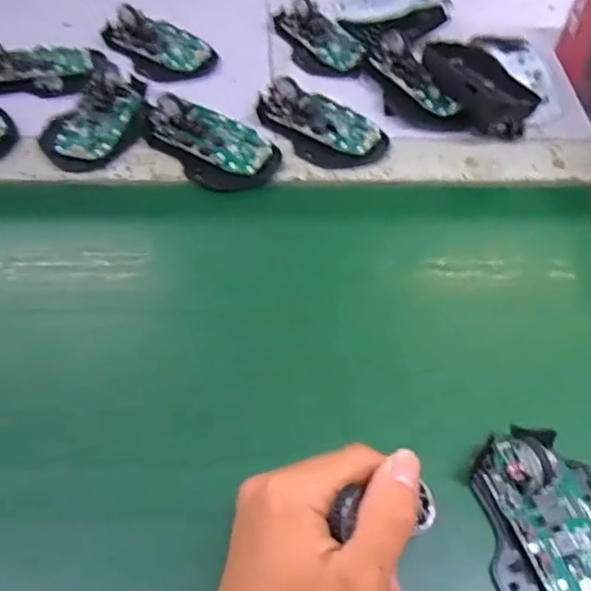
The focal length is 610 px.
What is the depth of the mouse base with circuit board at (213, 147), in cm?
47.5
